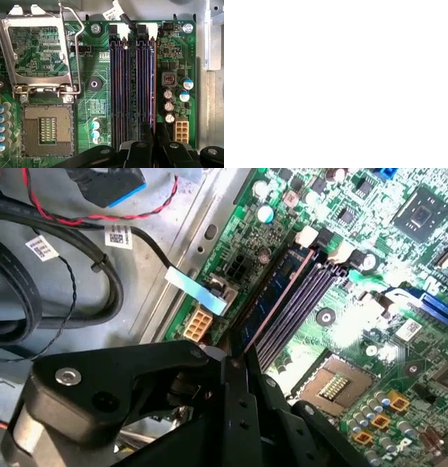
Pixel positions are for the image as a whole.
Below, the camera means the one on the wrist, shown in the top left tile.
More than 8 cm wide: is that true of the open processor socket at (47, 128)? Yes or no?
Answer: no
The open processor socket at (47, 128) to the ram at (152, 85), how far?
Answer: about 9.2 cm
